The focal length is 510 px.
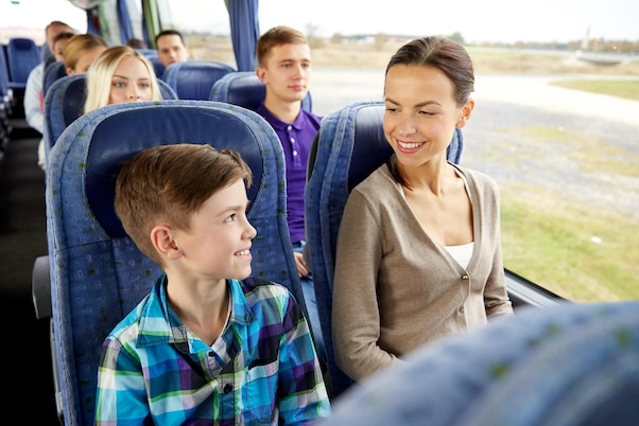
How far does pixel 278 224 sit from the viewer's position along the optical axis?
147cm

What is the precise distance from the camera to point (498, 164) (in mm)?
2198

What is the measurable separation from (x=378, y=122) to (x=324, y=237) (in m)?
0.39

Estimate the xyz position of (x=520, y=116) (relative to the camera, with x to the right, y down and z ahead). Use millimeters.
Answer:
(839, -405, 2130)

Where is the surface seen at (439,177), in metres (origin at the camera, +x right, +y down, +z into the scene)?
(0.36, -0.11, 1.54)

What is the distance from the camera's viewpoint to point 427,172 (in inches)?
59.5

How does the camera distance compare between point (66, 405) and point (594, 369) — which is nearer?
point (594, 369)

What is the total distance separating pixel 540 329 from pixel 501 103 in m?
2.11

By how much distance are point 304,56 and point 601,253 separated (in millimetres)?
1748

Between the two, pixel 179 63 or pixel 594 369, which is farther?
pixel 179 63

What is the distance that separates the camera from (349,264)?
4.62 feet

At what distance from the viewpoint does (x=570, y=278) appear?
1.95 meters

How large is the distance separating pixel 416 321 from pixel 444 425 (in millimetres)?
1277

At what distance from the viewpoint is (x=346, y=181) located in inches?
60.2

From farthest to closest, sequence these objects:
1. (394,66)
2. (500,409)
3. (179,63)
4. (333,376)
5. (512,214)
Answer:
(179,63) > (512,214) > (333,376) > (394,66) > (500,409)

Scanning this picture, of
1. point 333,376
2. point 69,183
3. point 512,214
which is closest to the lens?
point 69,183

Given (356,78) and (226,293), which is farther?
(356,78)

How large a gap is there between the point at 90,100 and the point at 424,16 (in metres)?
1.63

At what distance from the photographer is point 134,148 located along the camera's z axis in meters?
1.25

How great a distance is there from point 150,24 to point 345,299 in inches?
372

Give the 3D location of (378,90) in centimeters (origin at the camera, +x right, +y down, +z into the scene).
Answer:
(33, -68, 285)

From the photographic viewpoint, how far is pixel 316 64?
129 inches

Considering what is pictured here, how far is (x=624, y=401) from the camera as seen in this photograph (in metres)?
0.24
